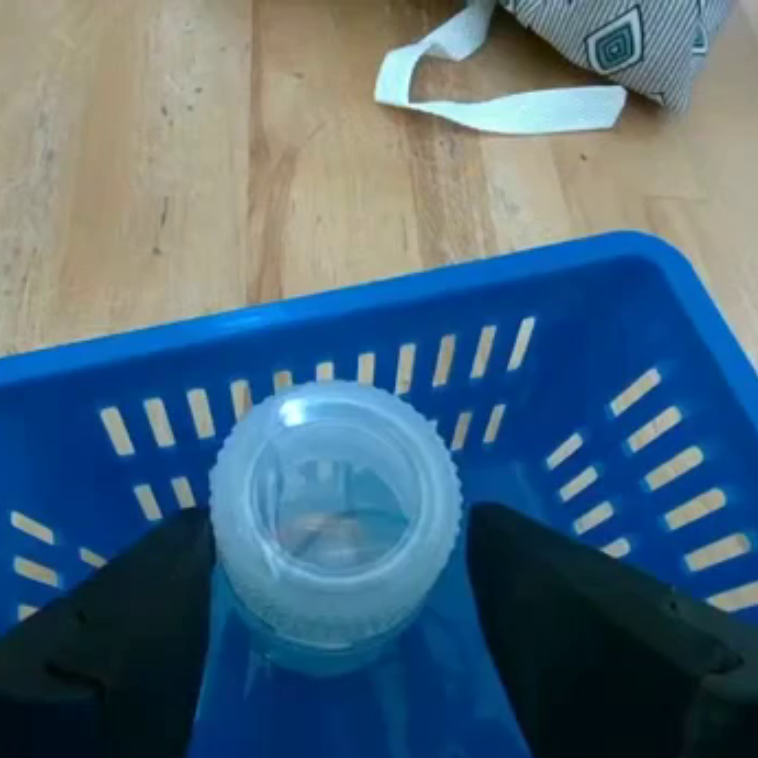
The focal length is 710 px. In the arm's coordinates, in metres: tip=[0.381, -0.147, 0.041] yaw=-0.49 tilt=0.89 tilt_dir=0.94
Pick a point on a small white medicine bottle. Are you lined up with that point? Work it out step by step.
Small white medicine bottle: at (337, 510)
Spot straight below the gripper: (342, 527)
Offset right in the image: about -0.004 m
Offset up in the image: about -0.002 m
Image right, in the arm's axes = (cos(yaw), sin(yaw)) = (cos(-0.49), sin(-0.49)) = (0.882, -0.471)
Image up, in the arm's axes = (-sin(yaw), cos(yaw)) = (0.471, 0.882)
Move = offset right * image right + offset up * image up = -0.004 * (0.882, -0.471) + (-0.002) * (0.471, 0.882) = (-0.004, 0.000) m
Target = tip + move = (0.381, -0.147) + (-0.004, 0.000) = (0.377, -0.147) m
Distance to move = sqrt((-0.004)^2 + 0.000^2) = 0.004 m
Lined up (within 0.02 m)? 0.004 < 0.02, so yes
